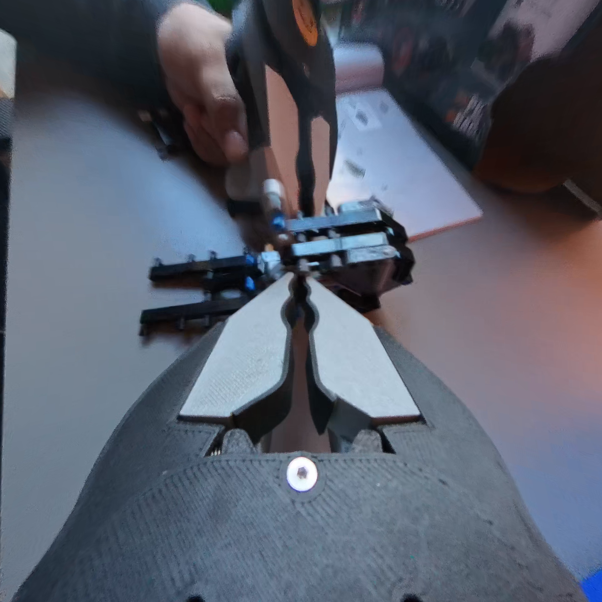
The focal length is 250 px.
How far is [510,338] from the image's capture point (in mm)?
178

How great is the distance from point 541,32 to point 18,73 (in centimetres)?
45.4

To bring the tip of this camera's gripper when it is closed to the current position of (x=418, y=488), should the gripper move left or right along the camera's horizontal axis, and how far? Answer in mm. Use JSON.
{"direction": "right", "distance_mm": 23}

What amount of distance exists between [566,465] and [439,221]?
182 mm

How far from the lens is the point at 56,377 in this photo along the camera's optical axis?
0.485 ft

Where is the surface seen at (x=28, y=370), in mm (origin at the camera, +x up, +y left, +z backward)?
(-41, 159, -148)

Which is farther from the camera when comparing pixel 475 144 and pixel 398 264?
pixel 475 144

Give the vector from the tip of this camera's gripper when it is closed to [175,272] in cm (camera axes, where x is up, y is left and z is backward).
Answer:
(0.5, 8.5, -1.8)

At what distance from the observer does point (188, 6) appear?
6.69 inches

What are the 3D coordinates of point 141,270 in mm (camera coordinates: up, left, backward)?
(22, 113, -179)

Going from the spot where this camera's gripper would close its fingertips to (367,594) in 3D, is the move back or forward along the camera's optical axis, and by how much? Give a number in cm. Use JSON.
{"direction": "back", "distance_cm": 11.6}

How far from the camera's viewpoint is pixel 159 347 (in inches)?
6.25

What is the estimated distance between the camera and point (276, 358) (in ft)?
0.266

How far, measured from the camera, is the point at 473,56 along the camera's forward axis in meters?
0.206

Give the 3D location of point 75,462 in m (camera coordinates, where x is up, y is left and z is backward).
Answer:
(-0.085, 0.118, -0.133)

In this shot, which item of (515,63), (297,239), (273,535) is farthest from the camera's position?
(515,63)

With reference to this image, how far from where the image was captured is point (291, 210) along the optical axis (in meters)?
0.146

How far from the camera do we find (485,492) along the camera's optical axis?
0.051 m

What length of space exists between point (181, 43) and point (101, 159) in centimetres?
11.6

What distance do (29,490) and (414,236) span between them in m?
0.284

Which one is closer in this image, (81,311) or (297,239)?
(297,239)

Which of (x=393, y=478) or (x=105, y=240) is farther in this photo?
(x=105, y=240)

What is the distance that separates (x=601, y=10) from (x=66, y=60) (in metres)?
0.442

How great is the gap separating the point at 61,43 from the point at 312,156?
0.284 m

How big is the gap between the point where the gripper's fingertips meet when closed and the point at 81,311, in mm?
144

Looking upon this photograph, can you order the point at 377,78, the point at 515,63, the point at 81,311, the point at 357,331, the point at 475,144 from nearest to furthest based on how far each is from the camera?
the point at 357,331 < the point at 81,311 < the point at 515,63 < the point at 475,144 < the point at 377,78

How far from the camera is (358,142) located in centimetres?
24.9
